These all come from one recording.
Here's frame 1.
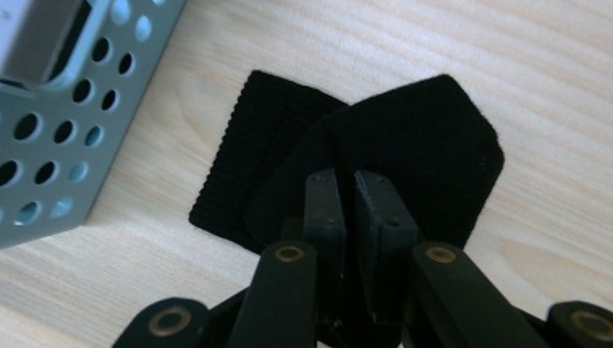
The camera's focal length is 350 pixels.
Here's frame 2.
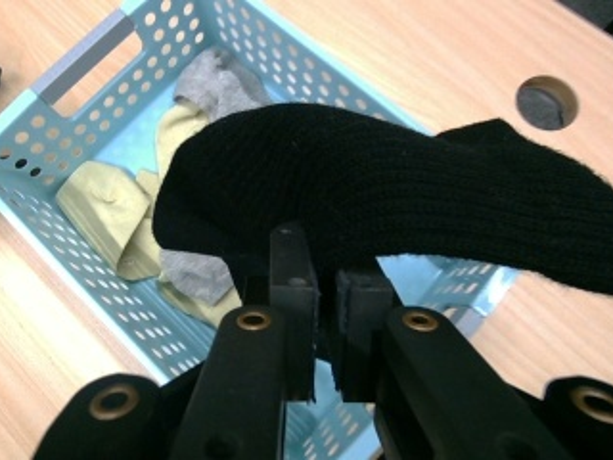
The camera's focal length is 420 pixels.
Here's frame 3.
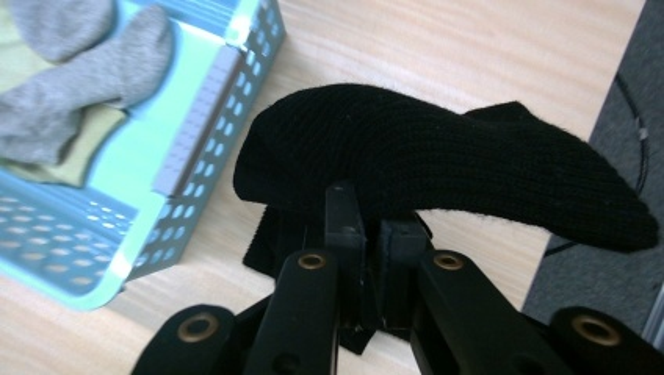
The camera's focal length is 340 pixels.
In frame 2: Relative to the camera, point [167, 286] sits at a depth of 30.6 cm.
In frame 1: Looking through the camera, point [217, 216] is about 14.9 cm away.
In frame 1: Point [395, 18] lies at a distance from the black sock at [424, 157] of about 6.5 cm.
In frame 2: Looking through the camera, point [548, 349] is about 31.2 cm away.
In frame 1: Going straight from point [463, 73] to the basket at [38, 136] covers 15.8 cm.
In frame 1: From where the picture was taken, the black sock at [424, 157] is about 13.1 cm away.
